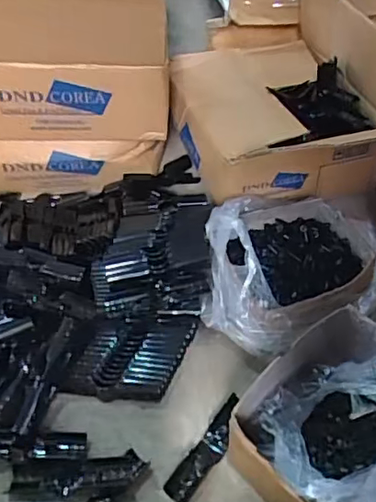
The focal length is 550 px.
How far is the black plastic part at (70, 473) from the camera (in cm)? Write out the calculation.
Endpoints: (9, 486), (150, 469)
Real span ≈ 15.1 cm
Span in pixels = sqrt((150 - 9)^2 + (486 - 469)^2) = 142 px
Distance from the camera = focal length * real span / span in pixels = 550 * 15.1 / 142 = 58.5 cm
